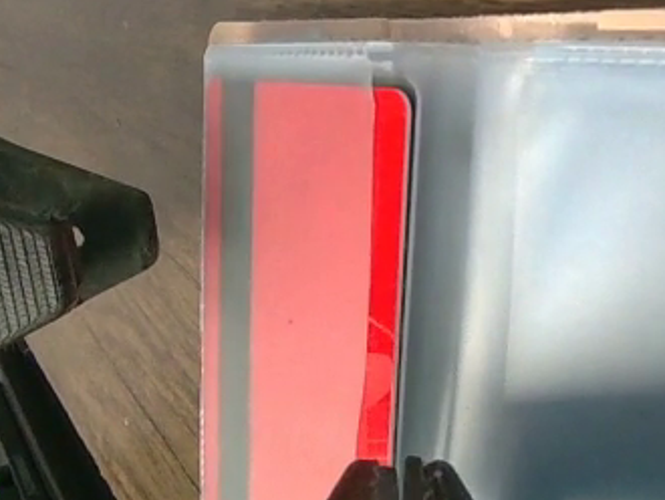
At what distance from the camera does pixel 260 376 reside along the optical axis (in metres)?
0.151

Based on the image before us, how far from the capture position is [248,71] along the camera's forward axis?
146 millimetres

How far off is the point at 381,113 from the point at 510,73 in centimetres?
2.4

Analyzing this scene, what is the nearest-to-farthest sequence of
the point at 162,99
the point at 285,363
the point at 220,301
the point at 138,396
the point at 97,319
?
the point at 285,363 → the point at 220,301 → the point at 162,99 → the point at 138,396 → the point at 97,319

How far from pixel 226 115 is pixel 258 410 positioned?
5.8 centimetres

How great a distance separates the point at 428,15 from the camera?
112 mm

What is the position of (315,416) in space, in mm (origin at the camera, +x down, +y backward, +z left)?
(28, -135, 3)

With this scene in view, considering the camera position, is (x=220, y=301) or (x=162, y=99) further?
(x=162, y=99)

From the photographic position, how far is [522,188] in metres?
0.092

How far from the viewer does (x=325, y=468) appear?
13.4 centimetres

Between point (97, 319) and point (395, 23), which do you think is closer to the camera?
point (395, 23)

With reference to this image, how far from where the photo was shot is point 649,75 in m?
0.078

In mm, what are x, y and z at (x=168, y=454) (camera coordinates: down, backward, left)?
(56, -220, 44)

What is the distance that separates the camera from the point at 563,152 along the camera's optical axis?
0.087 meters

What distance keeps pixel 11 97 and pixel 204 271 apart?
0.235 m

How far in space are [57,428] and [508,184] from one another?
29.5 centimetres

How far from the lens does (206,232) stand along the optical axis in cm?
17.0

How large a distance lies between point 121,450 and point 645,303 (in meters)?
0.211

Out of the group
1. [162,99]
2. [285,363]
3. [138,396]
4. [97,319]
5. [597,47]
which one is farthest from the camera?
[97,319]

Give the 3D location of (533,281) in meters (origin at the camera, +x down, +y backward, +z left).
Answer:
(0.004, -0.092, -0.024)

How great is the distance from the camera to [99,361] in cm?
27.1

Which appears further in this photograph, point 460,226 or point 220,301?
point 220,301
